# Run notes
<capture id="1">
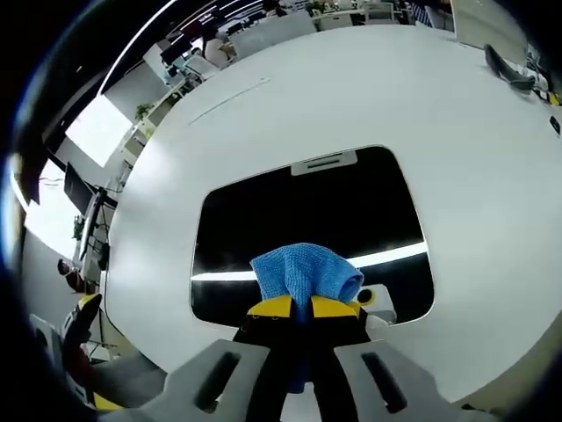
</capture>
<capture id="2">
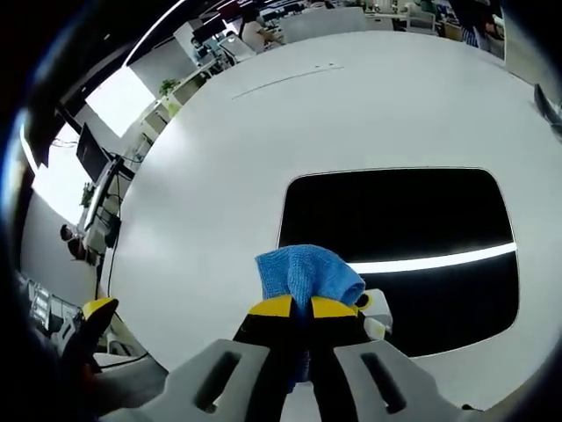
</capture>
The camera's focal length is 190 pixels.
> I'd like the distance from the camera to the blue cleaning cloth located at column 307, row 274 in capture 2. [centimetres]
11.1 centimetres
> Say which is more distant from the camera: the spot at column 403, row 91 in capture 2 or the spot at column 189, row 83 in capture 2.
the spot at column 189, row 83 in capture 2
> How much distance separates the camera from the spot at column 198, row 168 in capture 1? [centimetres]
28.3 centimetres
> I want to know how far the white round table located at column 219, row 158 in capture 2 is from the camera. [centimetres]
27.1 centimetres
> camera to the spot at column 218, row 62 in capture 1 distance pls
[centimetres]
147.8 centimetres
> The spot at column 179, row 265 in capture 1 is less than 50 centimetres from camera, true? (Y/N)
Y
